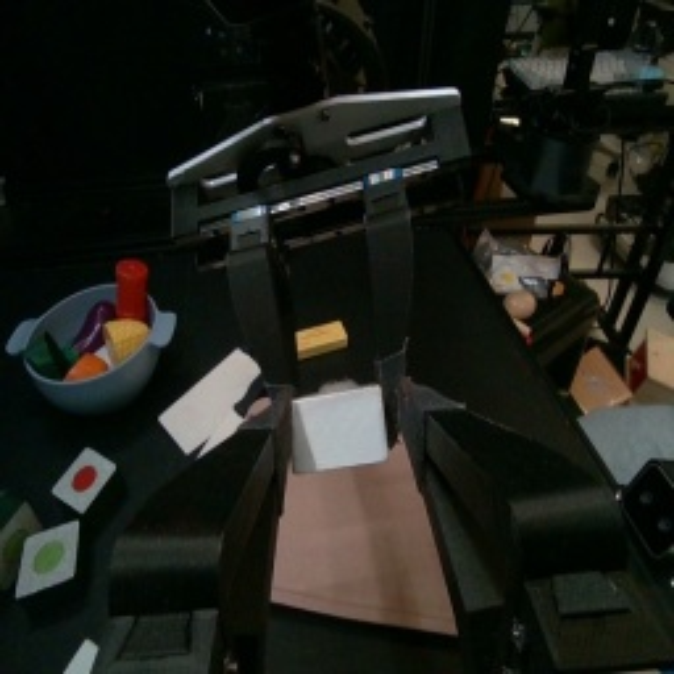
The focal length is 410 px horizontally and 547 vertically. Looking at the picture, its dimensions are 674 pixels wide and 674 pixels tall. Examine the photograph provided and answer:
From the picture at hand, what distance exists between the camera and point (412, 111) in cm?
15.8

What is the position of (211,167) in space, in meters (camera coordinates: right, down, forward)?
(-0.050, -0.052, 0.164)

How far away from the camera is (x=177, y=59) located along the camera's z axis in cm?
58.6

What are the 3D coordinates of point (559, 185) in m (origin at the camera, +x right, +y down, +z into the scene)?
(0.348, -0.182, 0.644)

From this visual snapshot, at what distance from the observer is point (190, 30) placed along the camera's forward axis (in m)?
0.570

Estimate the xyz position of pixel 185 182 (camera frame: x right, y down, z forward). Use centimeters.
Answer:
(-6.2, -4.8, 16.7)

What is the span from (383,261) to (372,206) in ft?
0.051

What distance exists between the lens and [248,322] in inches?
6.03

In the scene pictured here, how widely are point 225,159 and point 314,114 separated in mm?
38

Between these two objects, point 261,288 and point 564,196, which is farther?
point 564,196

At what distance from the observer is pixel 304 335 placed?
0.449m

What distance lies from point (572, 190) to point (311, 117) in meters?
0.634

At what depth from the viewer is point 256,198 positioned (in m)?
0.162

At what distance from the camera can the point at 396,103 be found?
0.156m

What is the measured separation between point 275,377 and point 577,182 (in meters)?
0.665

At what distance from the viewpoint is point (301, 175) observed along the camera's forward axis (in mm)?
163

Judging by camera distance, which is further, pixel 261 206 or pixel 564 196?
pixel 564 196

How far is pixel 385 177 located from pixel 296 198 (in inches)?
1.37

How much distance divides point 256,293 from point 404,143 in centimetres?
7.3

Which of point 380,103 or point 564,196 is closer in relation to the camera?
point 380,103

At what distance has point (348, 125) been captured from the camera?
0.160 meters
